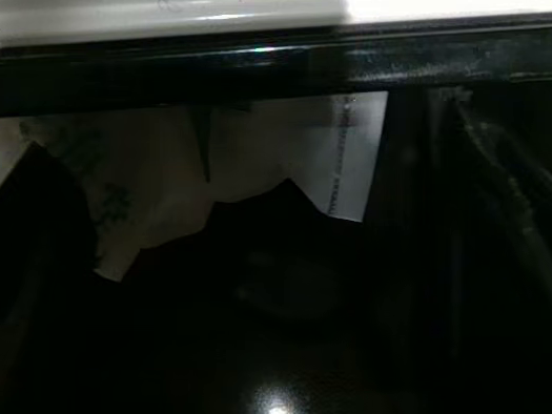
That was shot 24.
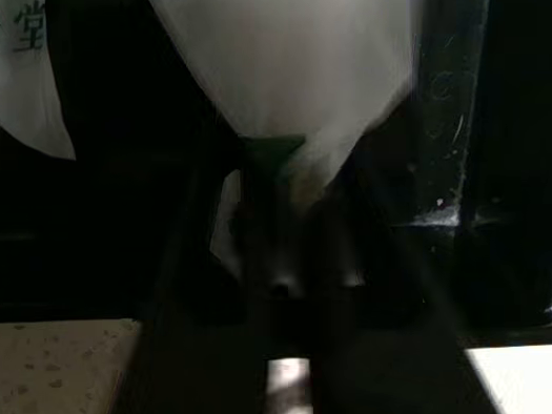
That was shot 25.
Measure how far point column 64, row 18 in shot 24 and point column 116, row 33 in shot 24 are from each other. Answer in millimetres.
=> 7
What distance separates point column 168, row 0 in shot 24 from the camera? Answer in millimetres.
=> 89
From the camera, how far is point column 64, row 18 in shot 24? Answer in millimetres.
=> 88
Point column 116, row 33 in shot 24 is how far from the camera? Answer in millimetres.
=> 90
